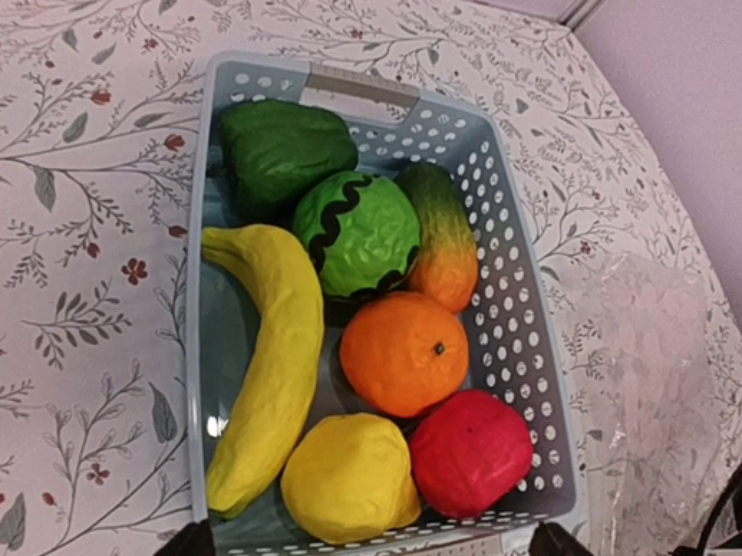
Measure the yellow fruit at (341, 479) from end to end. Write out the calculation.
Physical span ≈ 6.5 cm
Edge pixels: (283, 491), (410, 465)
Apparent span = √((410 - 283)² + (491 - 465)²) = 130 px
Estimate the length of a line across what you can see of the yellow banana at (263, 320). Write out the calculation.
Physical span ≈ 13.7 cm
Edge pixels: (262, 224), (266, 486)
Apparent span = √((266 - 262)² + (486 - 224)²) = 262 px
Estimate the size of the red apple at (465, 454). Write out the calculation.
Physical span ≈ 6.9 cm
Edge pixels: (422, 493), (515, 412)
Apparent span = √((515 - 422)² + (493 - 412)²) = 123 px
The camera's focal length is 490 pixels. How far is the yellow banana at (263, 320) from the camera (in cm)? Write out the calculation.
Depth = focal length · physical span / apparent span = 490 · 13.7 / 262 = 25.6 cm
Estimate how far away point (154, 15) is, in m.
0.36
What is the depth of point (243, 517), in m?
0.25
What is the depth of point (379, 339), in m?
0.26
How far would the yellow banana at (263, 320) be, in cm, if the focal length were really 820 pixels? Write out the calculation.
Depth = focal length · physical span / apparent span = 820 · 13.7 / 262 = 42.9 cm
